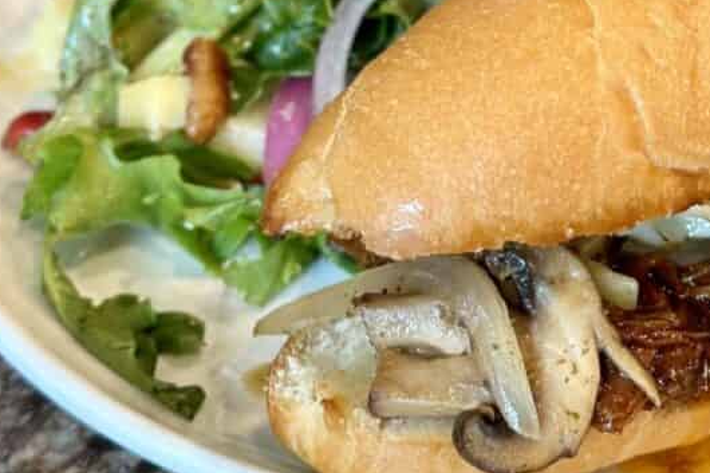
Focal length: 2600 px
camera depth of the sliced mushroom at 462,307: 39.7 centimeters
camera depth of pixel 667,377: 41.1 centimeters
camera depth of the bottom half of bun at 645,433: 40.4 centimeters
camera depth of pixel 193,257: 45.4 centimeters
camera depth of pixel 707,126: 40.0 centimeters
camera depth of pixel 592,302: 40.5 centimeters
